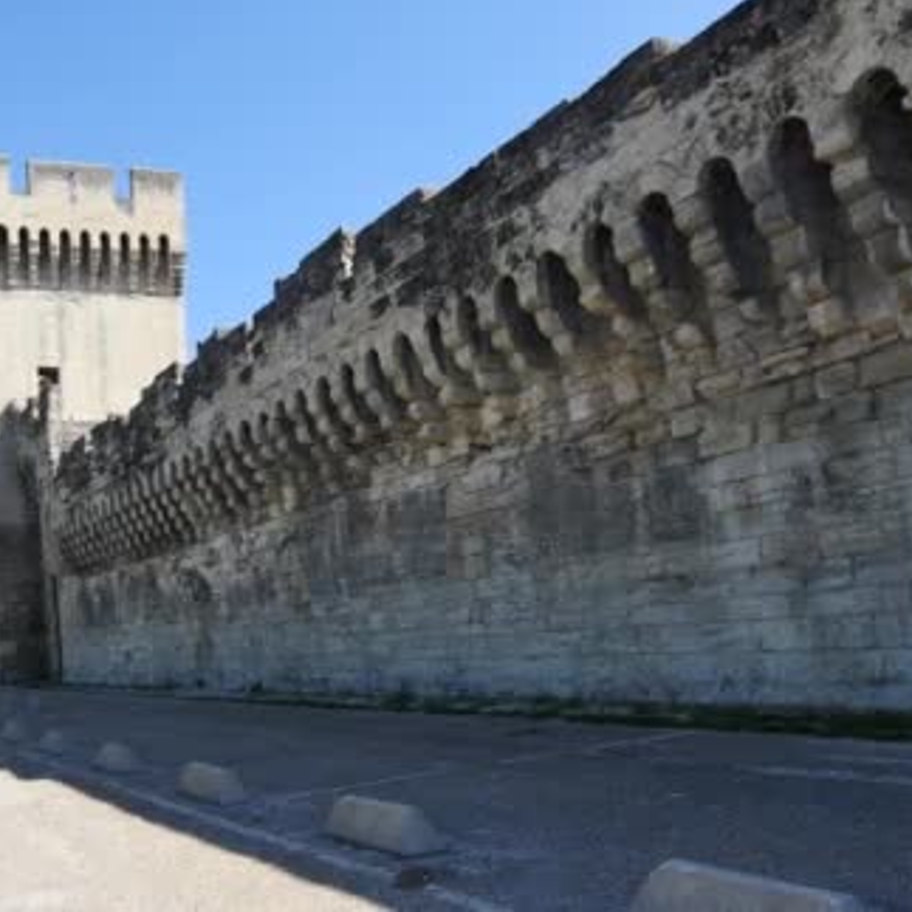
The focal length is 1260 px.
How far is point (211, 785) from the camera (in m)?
7.482
